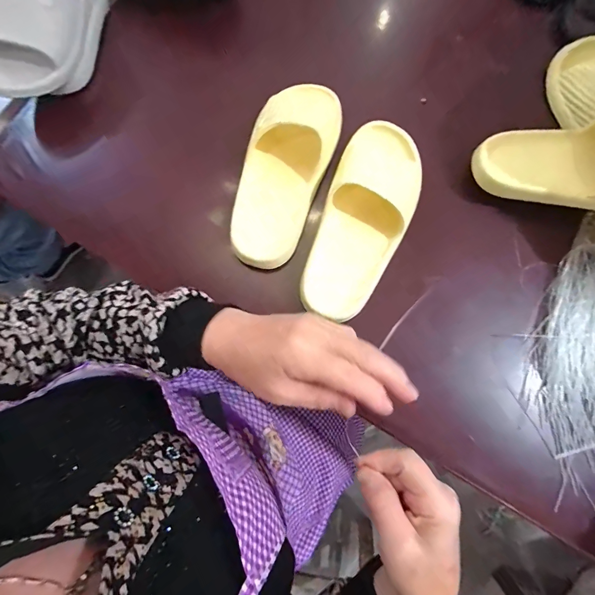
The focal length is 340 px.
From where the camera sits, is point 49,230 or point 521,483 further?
point 49,230

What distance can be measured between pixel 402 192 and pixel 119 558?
0.425 m

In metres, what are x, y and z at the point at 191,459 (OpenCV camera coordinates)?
(-0.084, 0.128, 0.271)

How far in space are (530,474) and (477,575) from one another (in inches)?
38.88

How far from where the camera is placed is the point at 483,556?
1063mm

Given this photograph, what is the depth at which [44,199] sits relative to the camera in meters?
0.754

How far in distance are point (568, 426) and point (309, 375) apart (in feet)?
1.134

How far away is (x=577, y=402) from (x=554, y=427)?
0.124ft

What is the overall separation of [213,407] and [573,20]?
30.12 inches

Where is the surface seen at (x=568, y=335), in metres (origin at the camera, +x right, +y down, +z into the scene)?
(0.315, 0.044, 0.397)

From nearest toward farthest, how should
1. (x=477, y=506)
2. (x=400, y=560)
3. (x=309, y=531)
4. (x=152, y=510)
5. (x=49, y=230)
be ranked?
(x=152, y=510) → (x=400, y=560) → (x=309, y=531) → (x=49, y=230) → (x=477, y=506)

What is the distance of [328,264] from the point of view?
0.401 metres

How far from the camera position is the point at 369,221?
1.338 ft

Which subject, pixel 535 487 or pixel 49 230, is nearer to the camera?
pixel 535 487

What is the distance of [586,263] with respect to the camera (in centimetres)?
41.3

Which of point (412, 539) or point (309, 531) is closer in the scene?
point (412, 539)

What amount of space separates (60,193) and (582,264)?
947 millimetres

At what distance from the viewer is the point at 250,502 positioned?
0.262 metres

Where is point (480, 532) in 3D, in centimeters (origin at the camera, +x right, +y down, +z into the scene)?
(56.7, 72.7, 106.0)

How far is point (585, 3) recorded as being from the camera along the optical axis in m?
0.497

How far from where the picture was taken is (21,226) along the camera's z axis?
2.523 ft

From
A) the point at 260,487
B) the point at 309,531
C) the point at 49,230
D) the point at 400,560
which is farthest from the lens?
the point at 49,230

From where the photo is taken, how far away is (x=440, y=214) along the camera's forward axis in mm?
432
